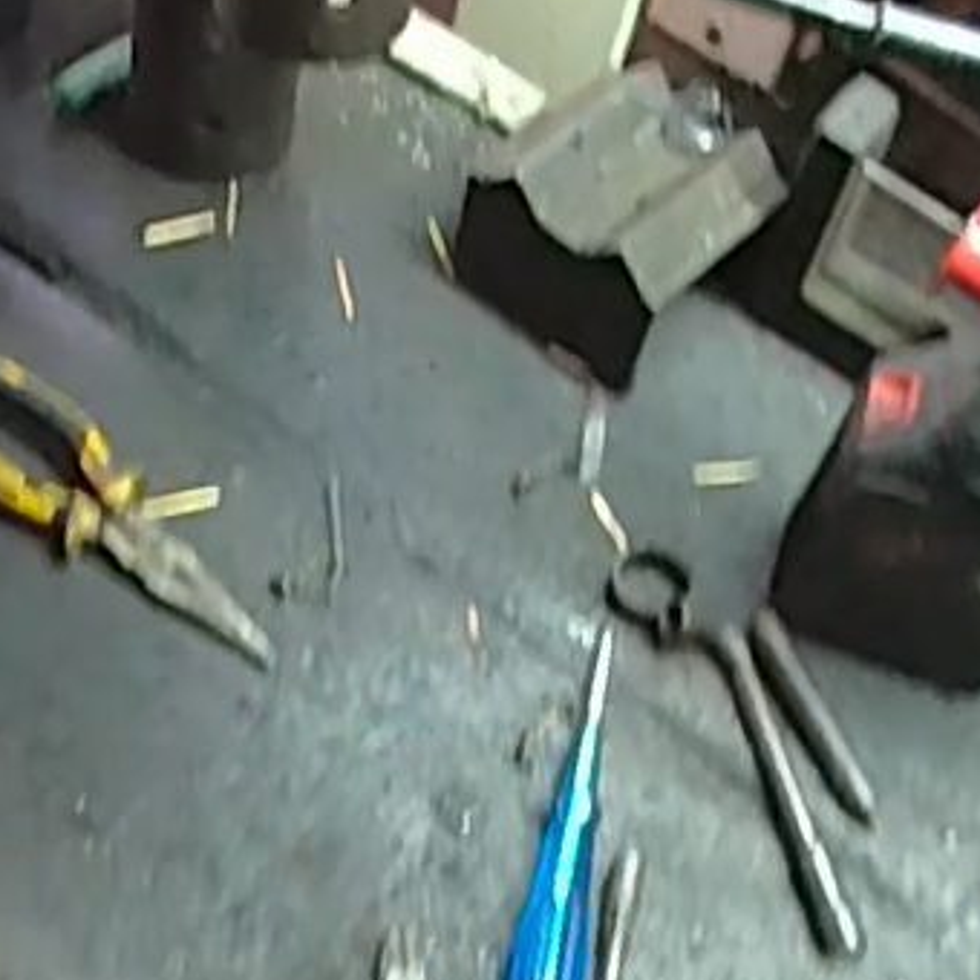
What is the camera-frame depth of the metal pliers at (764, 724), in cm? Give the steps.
Opposite edges: (619, 556), (863, 951)
Physical size across the line of sight ≈ 20.2 cm
Apparent size = √((863 - 619)² + (951 - 556)²) = 464 px
Focal length ≈ 1630 px
Depth = focal length × physical size / apparent size = 1630 × 20.2 / 464 = 71.0 cm
